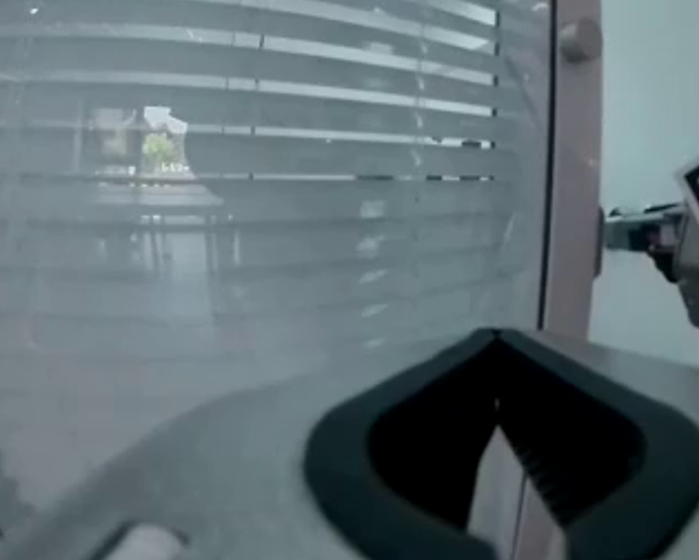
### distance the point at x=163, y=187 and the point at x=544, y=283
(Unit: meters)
0.217 m

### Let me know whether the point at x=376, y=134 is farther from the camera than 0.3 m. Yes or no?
no

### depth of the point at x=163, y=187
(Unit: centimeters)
14.3 cm

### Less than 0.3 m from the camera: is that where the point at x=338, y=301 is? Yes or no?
yes

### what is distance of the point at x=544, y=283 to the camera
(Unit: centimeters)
19.8 cm

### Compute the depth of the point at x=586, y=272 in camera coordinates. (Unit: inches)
7.8 in

